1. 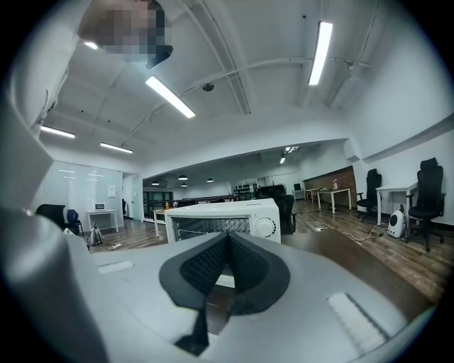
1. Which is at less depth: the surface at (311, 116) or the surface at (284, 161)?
the surface at (311, 116)
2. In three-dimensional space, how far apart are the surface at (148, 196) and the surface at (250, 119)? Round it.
~6.2 m
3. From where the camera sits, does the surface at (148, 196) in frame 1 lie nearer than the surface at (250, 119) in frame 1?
no
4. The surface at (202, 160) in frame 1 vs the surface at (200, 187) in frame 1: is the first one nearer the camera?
yes
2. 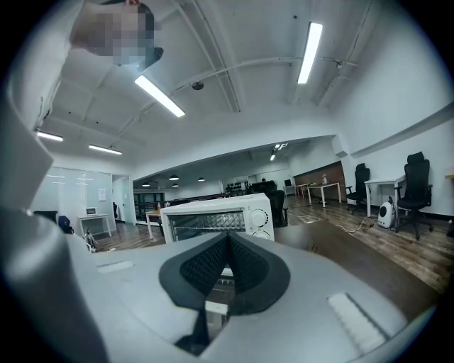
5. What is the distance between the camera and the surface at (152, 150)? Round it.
~3.7 m
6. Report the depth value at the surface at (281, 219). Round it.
~1.4 m
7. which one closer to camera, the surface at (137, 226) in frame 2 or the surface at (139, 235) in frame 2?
the surface at (139, 235) in frame 2
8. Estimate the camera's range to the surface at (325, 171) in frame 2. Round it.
~3.2 m
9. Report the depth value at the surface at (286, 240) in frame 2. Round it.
~0.5 m
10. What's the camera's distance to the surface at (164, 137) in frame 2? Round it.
~3.5 m
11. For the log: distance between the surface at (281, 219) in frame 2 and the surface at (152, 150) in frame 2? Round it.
~4.8 m
